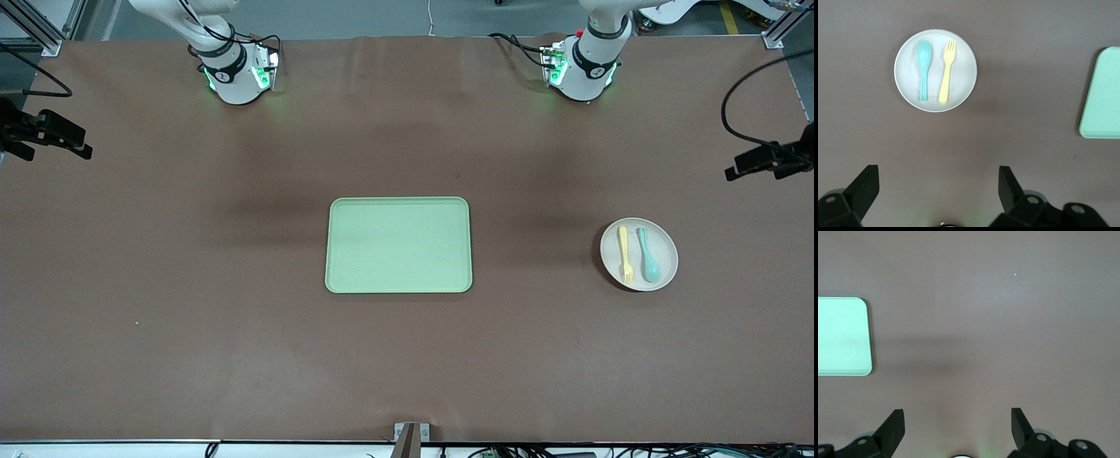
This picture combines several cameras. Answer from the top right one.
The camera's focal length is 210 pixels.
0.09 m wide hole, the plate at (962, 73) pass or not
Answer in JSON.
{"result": false}
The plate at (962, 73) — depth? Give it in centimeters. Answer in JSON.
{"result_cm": 51.3}
